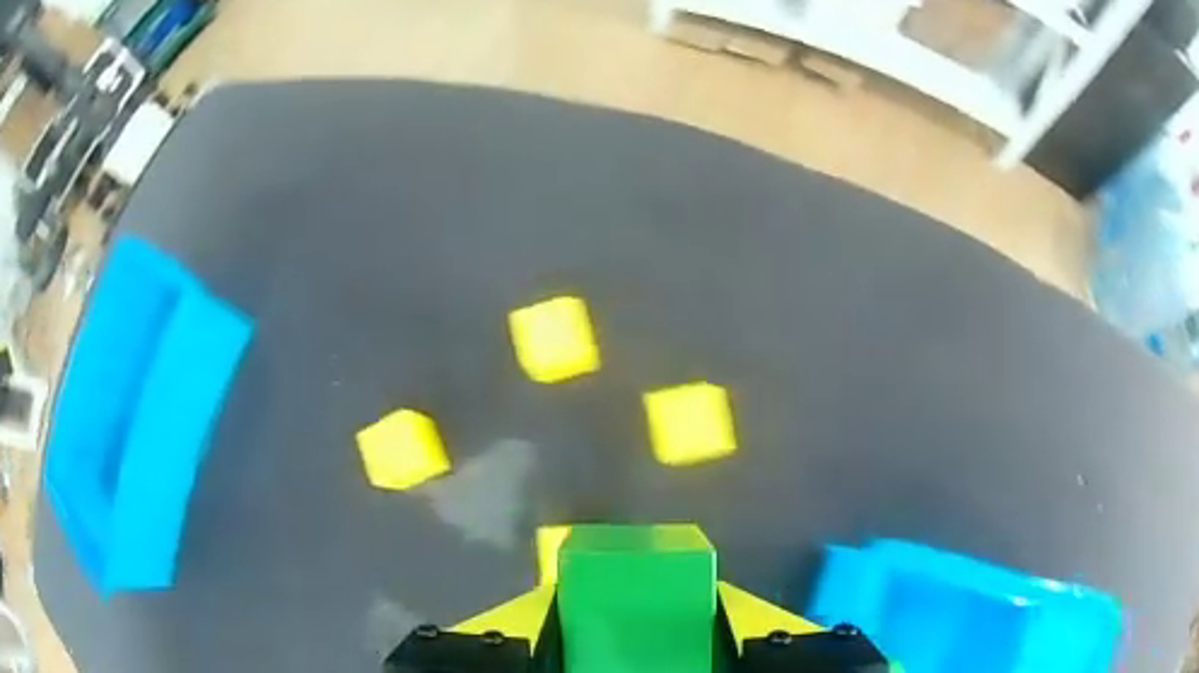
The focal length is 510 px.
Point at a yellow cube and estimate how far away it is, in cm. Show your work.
Position in the image: (691, 420)
Edges: (649, 431), (732, 415)
Size in pixels = sqrt((732 - 649)^2 + (431 - 415)^2) = 85 px
Physical size ≈ 3.7 cm
Depth = focal length * physical size / size in pixels = 510 * 3.7 / 85 = 22.2 cm
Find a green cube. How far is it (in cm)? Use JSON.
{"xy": [635, 584], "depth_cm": 10.0}
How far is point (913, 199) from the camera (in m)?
1.10
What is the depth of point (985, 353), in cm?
26.0
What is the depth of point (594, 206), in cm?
28.1
